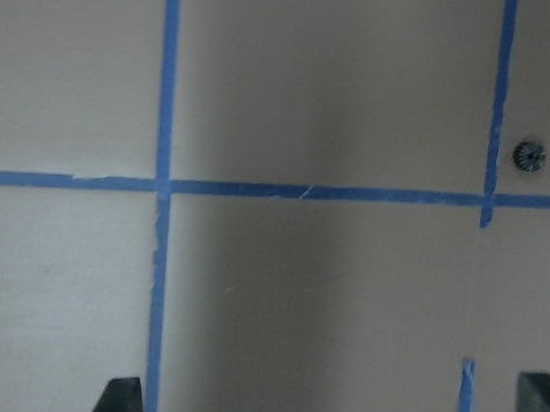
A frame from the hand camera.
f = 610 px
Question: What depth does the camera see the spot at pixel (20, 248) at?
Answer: Approx. 17.2 inches.

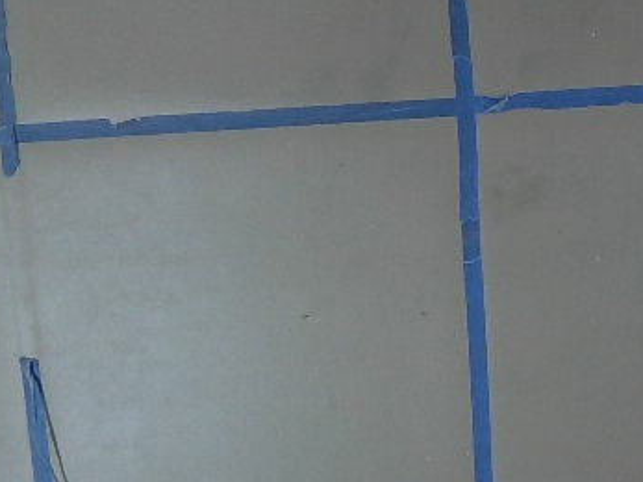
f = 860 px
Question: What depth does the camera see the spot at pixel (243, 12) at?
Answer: Approx. 18.2 inches.

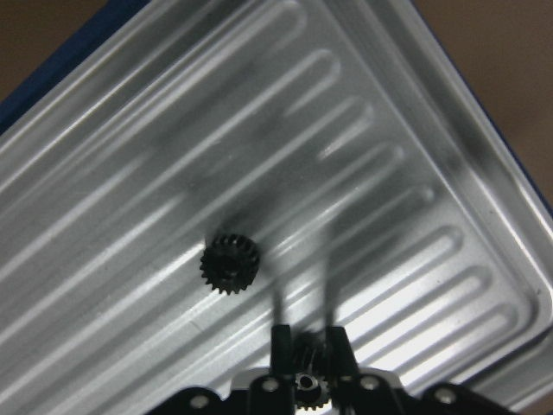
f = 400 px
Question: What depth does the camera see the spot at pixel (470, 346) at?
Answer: Approx. 6.3 inches.

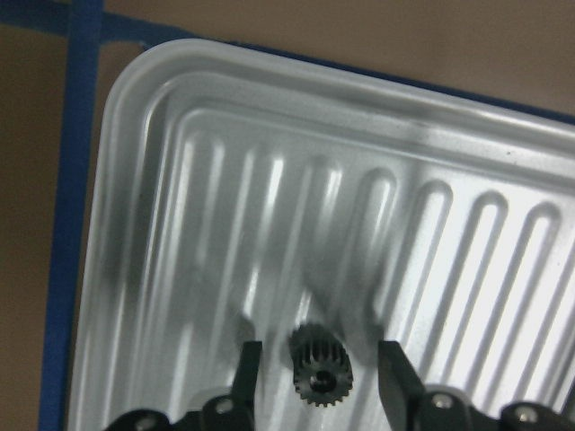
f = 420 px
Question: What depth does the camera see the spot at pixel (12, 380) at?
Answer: Approx. 6.2 inches.

